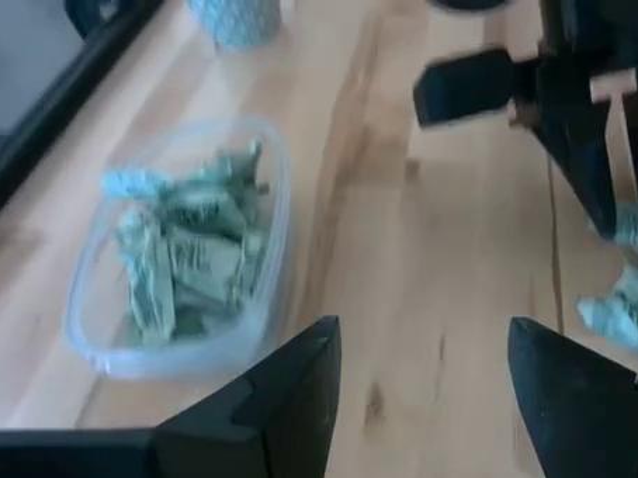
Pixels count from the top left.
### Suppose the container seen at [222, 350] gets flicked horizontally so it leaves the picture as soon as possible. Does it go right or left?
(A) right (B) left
(B) left

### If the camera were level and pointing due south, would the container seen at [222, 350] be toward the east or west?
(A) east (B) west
(A) east

